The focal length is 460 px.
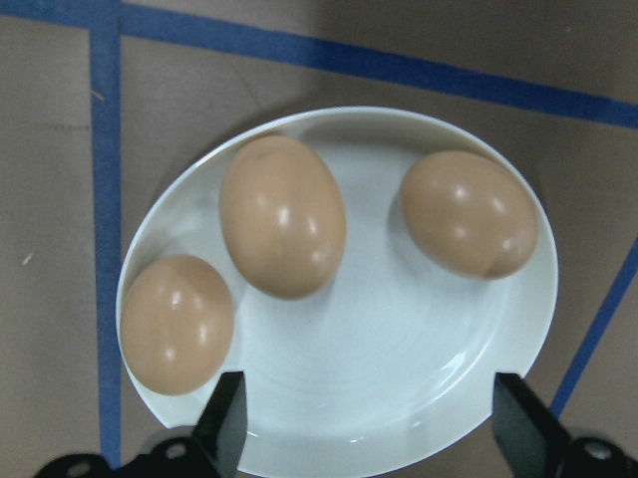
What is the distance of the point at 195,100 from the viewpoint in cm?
16.5

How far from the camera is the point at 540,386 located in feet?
0.82

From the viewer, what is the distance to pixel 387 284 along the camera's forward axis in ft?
0.67

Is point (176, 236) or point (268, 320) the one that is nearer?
point (176, 236)

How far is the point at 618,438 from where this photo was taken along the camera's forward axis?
0.28 metres

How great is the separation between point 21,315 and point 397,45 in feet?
0.61

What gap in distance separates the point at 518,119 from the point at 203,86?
122mm

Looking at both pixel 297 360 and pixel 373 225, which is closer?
pixel 373 225

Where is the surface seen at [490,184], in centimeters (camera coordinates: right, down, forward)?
(5.9, -1.9, 16.4)

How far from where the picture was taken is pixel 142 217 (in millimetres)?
182

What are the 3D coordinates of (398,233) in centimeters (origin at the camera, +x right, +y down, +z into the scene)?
(3.1, -0.2, 19.3)

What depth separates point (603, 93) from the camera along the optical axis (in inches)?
7.18

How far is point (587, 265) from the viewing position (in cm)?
21.9

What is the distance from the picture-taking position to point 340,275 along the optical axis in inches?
7.85

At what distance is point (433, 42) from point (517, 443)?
13.4 cm

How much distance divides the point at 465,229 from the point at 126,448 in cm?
19.9

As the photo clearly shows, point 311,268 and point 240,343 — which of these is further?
point 240,343
